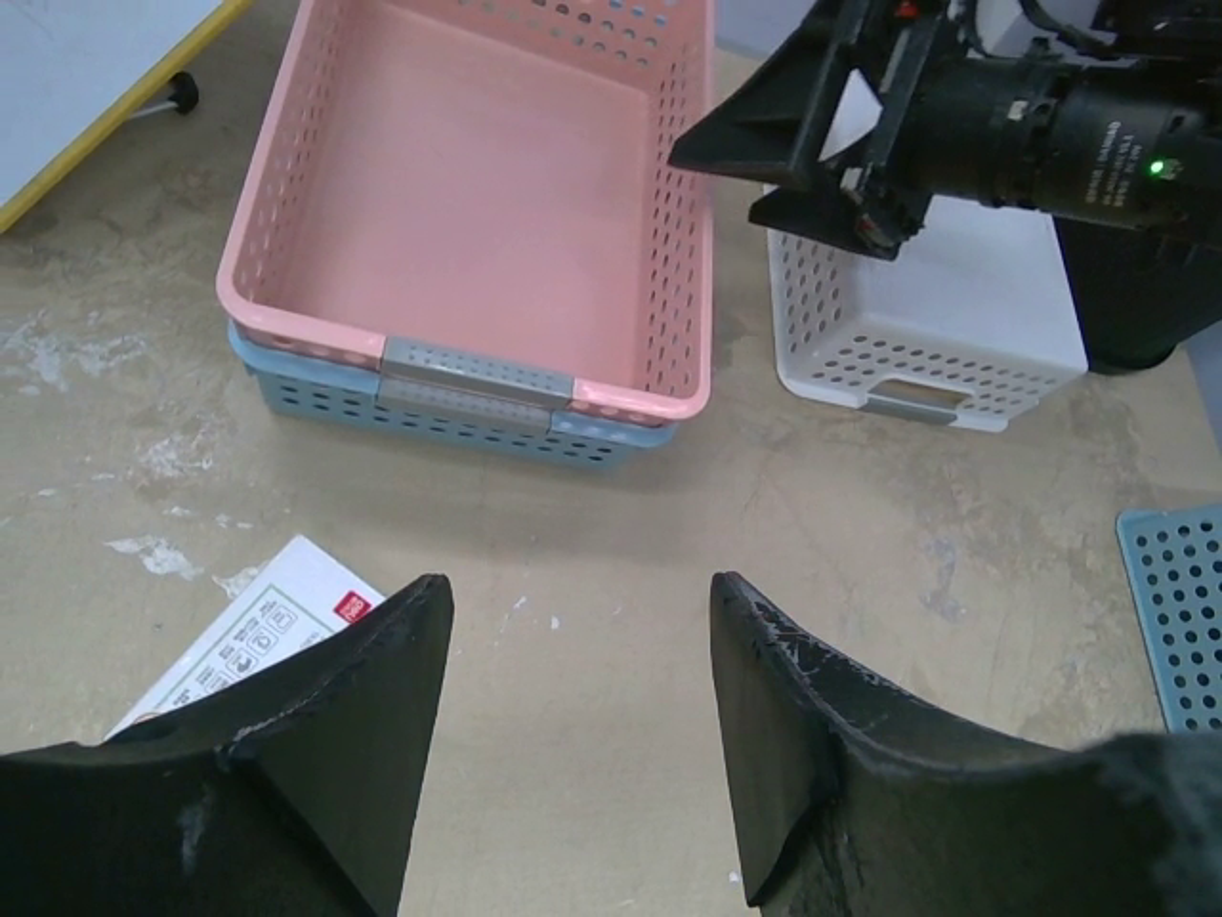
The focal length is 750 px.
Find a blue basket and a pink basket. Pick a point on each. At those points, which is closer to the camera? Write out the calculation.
Blue basket: pixel (302, 386), depth ≈ 32.7 cm
Pink basket: pixel (464, 201), depth ≈ 43.5 cm
Compare the depths: 32.7 < 43.5
Closer to the camera: blue basket
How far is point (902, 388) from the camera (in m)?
0.517
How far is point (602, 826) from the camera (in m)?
0.378
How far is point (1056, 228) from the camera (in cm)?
58.2
